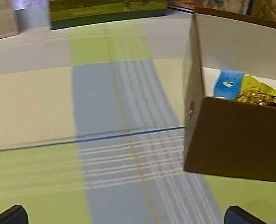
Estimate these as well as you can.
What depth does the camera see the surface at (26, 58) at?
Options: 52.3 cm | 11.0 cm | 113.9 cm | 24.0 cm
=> 52.3 cm
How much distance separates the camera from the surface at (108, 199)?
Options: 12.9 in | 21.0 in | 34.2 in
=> 12.9 in
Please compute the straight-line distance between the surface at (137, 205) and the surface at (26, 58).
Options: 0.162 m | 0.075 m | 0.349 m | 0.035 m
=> 0.349 m
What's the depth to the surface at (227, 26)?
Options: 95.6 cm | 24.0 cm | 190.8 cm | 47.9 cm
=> 47.9 cm
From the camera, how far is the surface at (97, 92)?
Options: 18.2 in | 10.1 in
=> 18.2 in
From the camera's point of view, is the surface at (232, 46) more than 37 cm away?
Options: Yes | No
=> Yes
